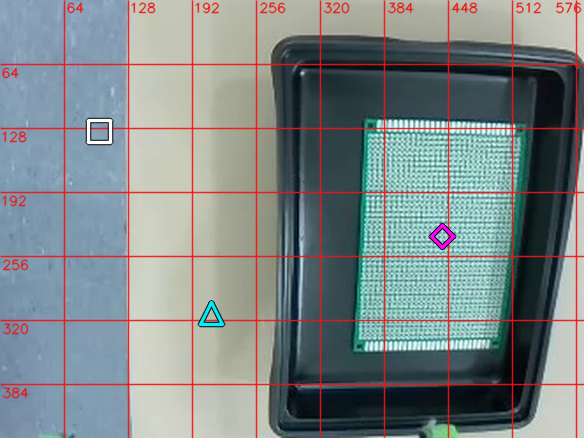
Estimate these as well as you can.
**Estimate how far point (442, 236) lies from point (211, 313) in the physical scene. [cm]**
Best guess: 12.2 cm.

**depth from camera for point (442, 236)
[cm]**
Roughly 30.8 cm.

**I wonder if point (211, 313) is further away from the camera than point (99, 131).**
No.

